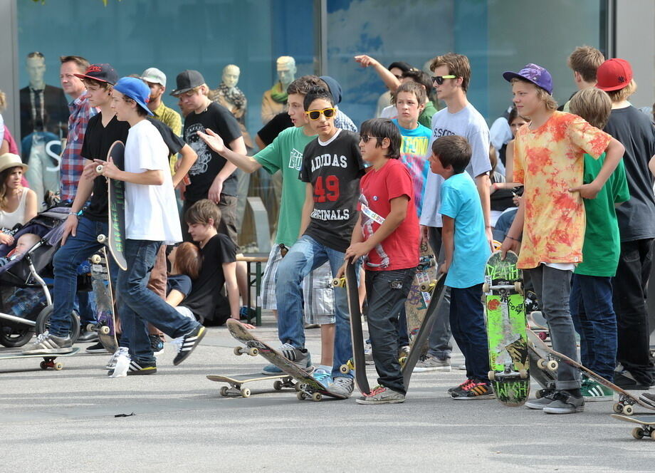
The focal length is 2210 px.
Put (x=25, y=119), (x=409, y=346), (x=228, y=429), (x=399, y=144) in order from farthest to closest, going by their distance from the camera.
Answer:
(x=25, y=119) → (x=409, y=346) → (x=399, y=144) → (x=228, y=429)

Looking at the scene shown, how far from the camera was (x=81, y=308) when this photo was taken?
18.4 metres

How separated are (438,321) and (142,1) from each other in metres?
12.0

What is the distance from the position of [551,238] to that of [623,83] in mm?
1790

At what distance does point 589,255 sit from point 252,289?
40.7ft

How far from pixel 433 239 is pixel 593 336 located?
9.27 feet

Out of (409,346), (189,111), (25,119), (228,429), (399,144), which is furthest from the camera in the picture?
(25,119)

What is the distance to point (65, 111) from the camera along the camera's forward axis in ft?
82.3

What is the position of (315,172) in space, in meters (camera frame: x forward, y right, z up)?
(13.19, -0.07, 0.38)

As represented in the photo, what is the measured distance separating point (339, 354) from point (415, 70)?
523 cm

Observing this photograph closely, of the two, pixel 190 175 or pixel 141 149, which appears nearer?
pixel 141 149

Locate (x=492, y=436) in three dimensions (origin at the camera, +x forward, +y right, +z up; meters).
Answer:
(10.20, 0.76, -0.92)

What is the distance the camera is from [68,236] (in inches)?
613

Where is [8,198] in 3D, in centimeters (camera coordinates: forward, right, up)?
(1900, -274, 33)

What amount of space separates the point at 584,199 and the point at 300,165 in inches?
107

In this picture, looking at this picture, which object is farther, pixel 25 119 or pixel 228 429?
pixel 25 119

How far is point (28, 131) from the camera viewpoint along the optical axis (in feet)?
80.9

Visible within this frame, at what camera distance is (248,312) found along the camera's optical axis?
844 inches

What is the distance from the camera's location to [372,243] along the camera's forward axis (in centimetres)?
1209

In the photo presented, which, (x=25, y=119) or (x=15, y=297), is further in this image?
(x=25, y=119)

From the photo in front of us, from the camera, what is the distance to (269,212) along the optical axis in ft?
86.0

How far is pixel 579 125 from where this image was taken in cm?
1141

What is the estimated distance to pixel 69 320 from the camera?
1584 cm
